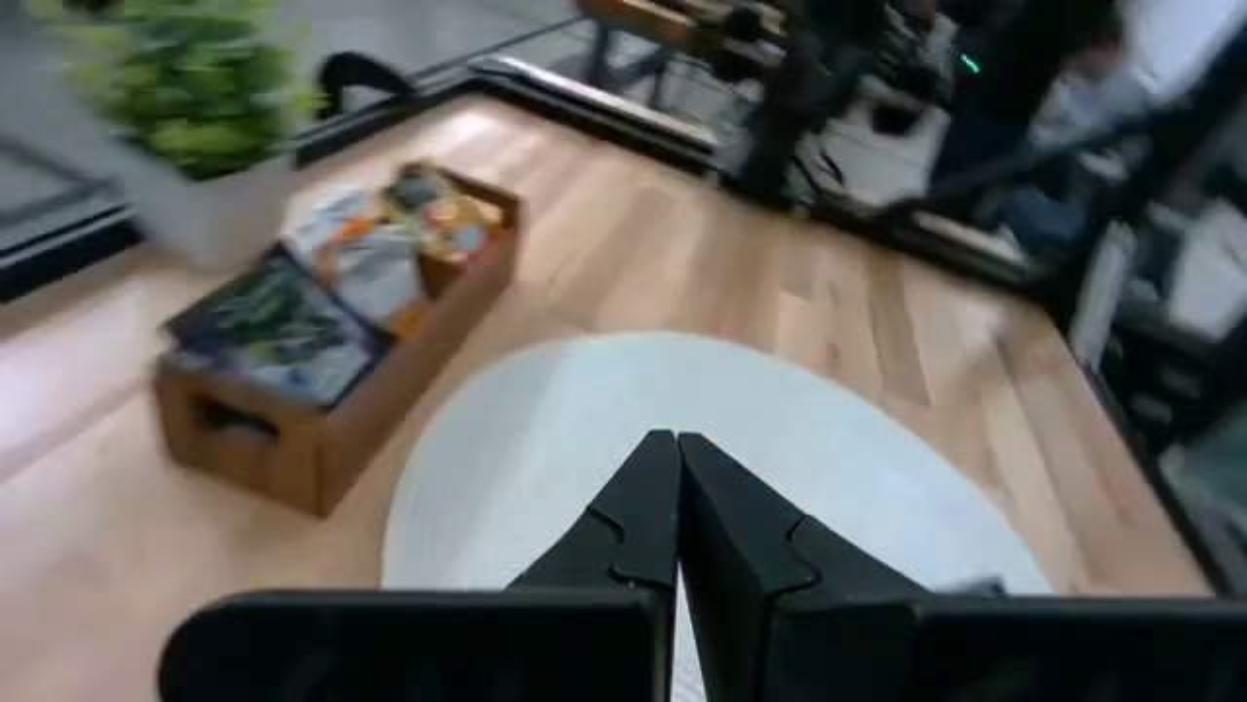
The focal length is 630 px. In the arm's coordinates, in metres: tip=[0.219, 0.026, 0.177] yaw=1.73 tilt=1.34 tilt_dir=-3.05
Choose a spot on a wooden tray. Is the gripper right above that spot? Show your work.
Wooden tray: at (293, 449)
Where the gripper would land: below the image
Offset right in the image ≈ -0.117 m
Offset up in the image ≈ 0.114 m
Image right, in the arm's axes = (cos(yaw), sin(yaw)) = (cos(1.73), sin(1.73)) = (-0.159, 0.987)
Image up, in the arm's axes = (-sin(yaw), cos(yaw)) = (-0.987, -0.159)
Move = offset right × image right + offset up × image up = -0.117 × (-0.159, 0.987) + 0.114 × (-0.987, -0.159) = (-0.094, -0.134) m
New position = tip + move = (0.219, 0.026) + (-0.094, -0.134) = (0.125, -0.108) m
Length of the move = √((-0.094)² + (-0.134)²) = 0.164 m
Lined up (within 0.02 m)? 0.164 ≥ 0.02, so no
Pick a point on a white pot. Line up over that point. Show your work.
White pot: at (209, 221)
Where the gripper would land: below the image
Offset right in the image ≈ -0.226 m
Offset up in the image ≈ 0.257 m
Image right, in the arm's axes = (cos(yaw), sin(yaw)) = (cos(1.73), sin(1.73)) = (-0.159, 0.987)
Image up, in the arm's axes = (-sin(yaw), cos(yaw)) = (-0.987, -0.159)
Move = offset right × image right + offset up × image up = -0.226 × (-0.159, 0.987) + 0.257 × (-0.987, -0.159) = (-0.218, -0.264) m
New position = tip + move = (0.219, 0.026) + (-0.218, -0.264) = (0.001, -0.238) m
Length of the move = √((-0.218)² + (-0.264)²) = 0.342 m
Lined up before the move (within 0.02 m)? 0.342 ≥ 0.02, so no
